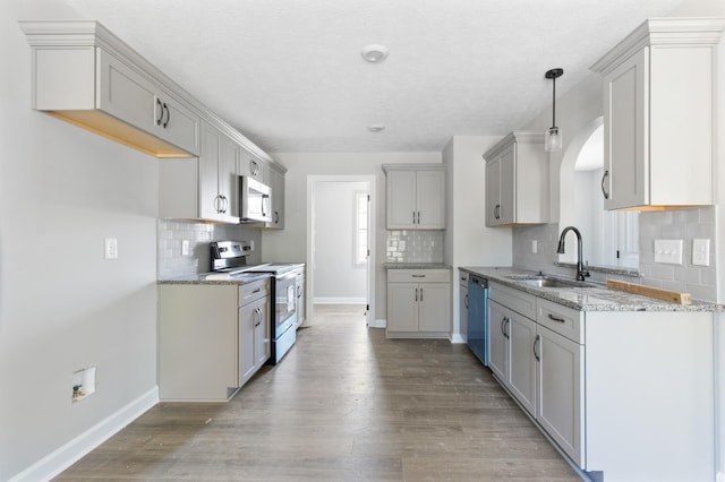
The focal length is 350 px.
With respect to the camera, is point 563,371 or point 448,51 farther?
point 448,51

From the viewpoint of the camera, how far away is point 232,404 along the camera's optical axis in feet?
8.32

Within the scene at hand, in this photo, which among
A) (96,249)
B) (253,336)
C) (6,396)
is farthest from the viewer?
(253,336)

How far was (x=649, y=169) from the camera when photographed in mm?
1660

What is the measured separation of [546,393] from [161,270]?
2.74m

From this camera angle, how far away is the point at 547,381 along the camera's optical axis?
2.00 m

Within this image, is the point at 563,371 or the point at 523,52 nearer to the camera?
the point at 563,371

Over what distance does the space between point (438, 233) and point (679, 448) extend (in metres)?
3.36

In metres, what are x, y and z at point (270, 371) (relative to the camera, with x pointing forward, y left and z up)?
(3.16, 0.84, -1.19)

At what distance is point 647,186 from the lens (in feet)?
5.44

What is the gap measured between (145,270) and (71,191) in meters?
0.76

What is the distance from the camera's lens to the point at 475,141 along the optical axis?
411cm

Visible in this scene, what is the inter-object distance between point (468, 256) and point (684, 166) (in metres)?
2.54

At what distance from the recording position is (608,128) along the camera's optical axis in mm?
1897

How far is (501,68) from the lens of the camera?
2.48m

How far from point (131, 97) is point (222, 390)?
6.64 ft

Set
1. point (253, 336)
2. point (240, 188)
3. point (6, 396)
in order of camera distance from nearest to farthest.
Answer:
point (6, 396)
point (253, 336)
point (240, 188)

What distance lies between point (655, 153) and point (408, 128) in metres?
2.46

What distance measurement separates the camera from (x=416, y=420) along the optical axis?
230 cm

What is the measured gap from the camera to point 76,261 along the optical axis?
189cm

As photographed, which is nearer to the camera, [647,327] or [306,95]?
[647,327]

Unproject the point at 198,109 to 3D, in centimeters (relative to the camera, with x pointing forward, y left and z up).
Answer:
(260, 123, 99)

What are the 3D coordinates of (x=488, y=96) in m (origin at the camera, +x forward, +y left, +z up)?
(2.97, -1.09, 1.24)
